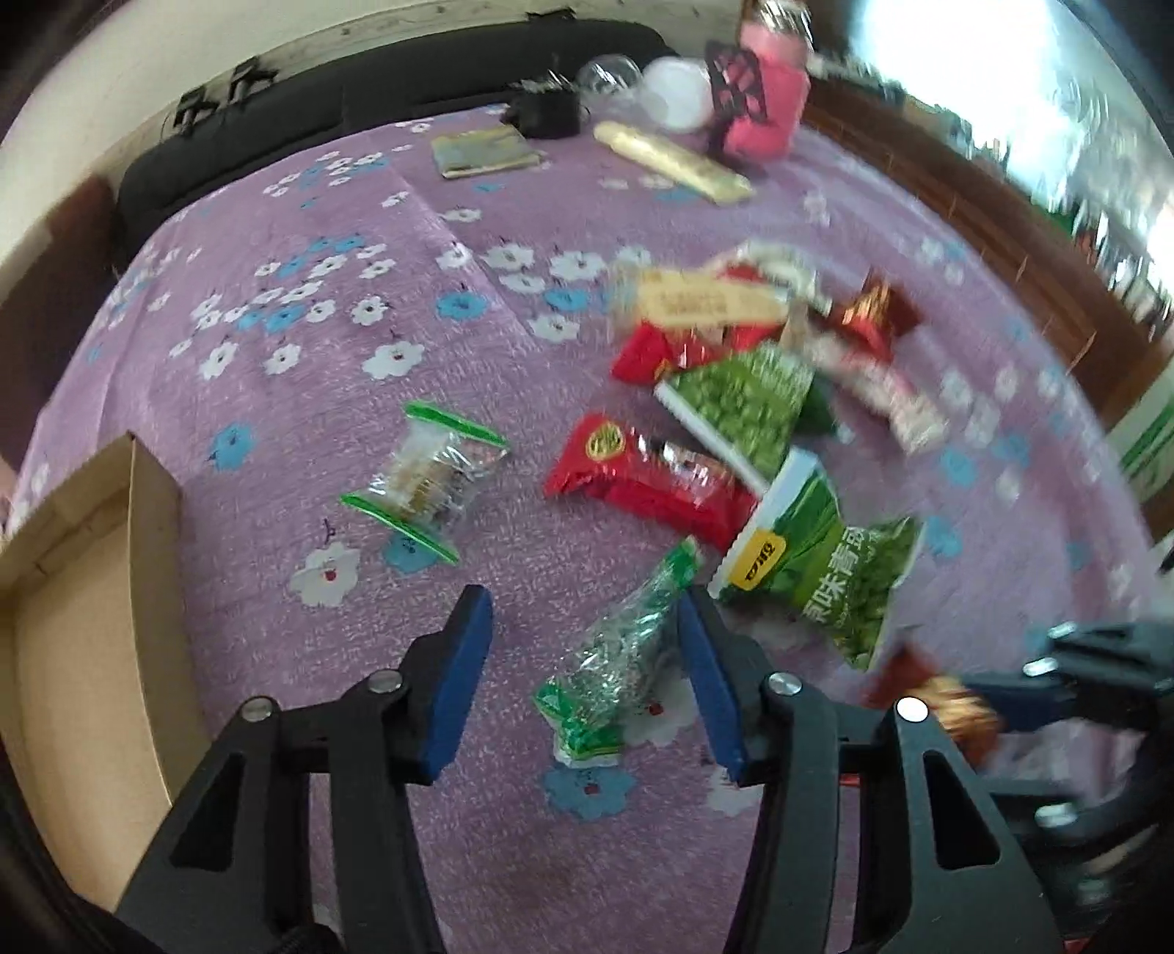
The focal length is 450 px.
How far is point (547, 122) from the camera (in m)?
0.305
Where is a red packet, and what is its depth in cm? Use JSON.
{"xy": [650, 478], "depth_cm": 13.4}
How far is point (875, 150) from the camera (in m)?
0.648
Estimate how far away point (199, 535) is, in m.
0.128
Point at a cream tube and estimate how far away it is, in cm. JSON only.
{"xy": [658, 153], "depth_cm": 26.7}
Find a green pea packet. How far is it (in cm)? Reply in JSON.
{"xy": [797, 551], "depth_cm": 11.7}
